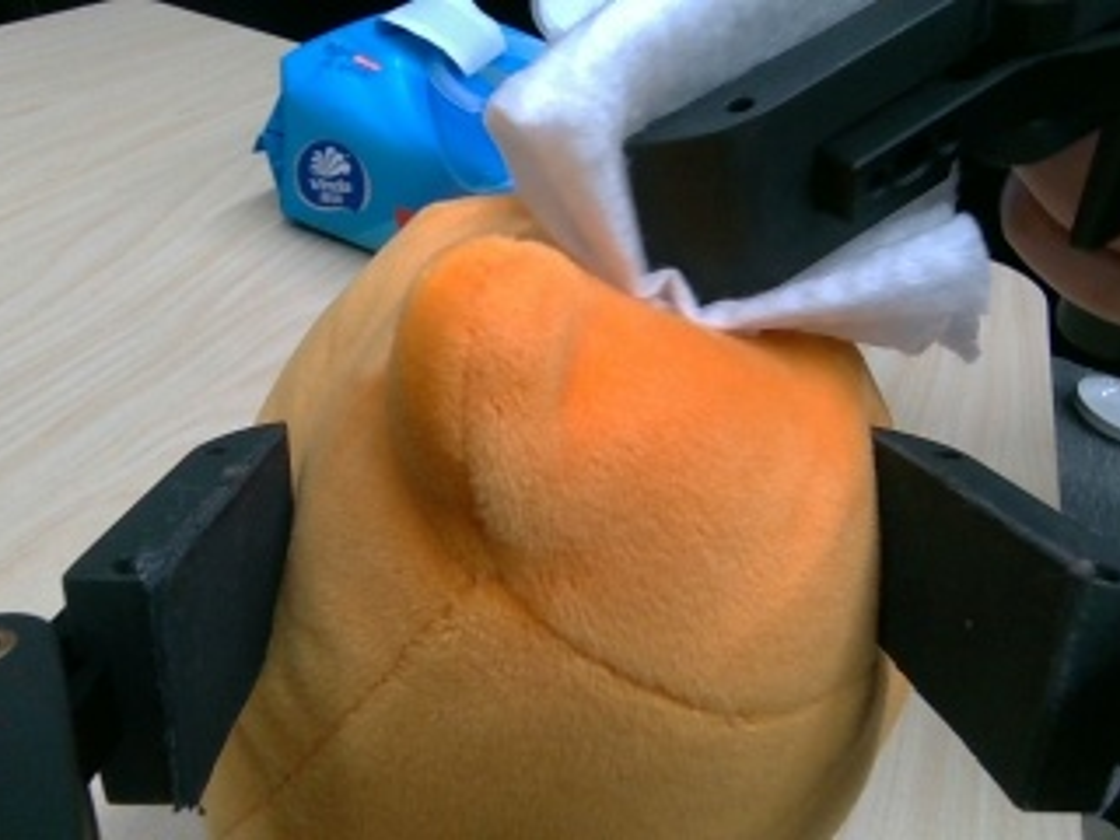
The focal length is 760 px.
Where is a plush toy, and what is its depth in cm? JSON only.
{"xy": [575, 659], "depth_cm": 6.9}
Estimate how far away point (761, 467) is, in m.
0.082
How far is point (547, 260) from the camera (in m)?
0.081
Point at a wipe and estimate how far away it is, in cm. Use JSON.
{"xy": [894, 292], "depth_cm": 8.7}
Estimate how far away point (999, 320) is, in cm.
33.6
